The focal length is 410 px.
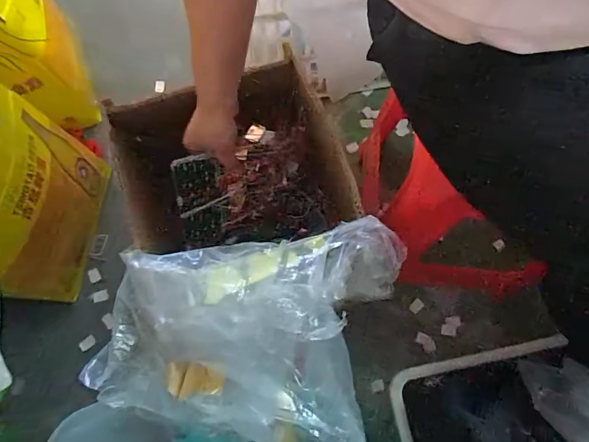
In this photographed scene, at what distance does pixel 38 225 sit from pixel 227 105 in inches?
15.98

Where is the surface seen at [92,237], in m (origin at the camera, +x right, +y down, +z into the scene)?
(-0.416, 0.036, 0.894)

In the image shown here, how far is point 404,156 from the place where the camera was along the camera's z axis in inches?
38.90

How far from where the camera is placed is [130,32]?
1563mm

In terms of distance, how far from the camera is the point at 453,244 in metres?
0.67

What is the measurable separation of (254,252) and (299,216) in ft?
0.88

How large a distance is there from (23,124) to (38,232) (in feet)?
0.56

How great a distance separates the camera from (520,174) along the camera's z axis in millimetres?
419

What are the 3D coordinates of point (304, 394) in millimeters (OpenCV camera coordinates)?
(13, 210, 490)

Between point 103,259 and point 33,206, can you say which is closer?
point 33,206

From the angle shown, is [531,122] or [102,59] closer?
[531,122]

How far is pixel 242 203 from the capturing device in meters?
0.65

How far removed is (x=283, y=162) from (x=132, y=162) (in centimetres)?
22.3

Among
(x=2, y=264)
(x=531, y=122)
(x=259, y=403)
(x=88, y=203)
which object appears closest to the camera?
(x=531, y=122)

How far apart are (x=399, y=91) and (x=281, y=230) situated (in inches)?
15.05

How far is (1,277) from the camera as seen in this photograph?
65.9cm

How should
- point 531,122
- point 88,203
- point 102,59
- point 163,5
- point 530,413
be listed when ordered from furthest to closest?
point 163,5 > point 102,59 > point 88,203 > point 530,413 > point 531,122

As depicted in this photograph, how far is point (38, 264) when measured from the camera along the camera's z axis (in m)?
0.74

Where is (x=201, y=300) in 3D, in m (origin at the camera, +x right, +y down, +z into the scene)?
(-0.105, 0.092, 0.482)

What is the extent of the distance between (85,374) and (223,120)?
361mm

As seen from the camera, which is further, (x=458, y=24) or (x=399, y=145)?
(x=399, y=145)

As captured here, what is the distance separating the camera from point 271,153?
2.133ft

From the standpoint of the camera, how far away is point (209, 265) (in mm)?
485
